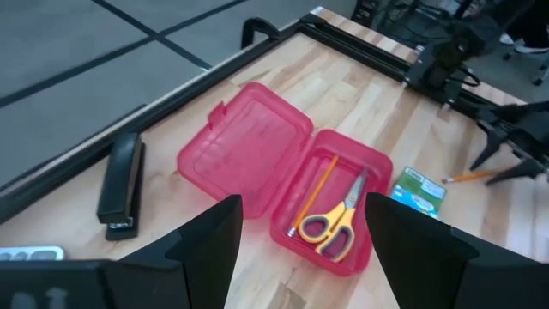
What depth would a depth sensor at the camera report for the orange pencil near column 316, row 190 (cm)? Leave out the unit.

43.5

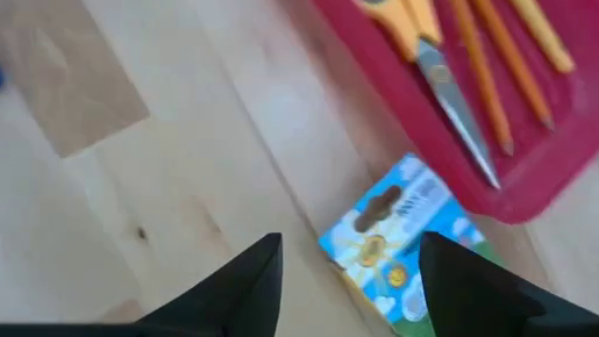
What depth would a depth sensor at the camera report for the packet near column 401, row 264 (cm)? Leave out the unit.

19.2

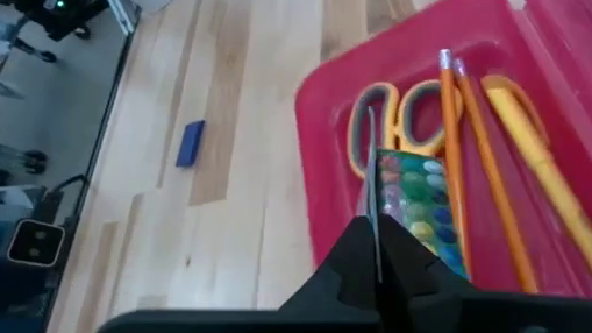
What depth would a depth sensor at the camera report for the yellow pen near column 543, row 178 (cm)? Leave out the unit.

17.8

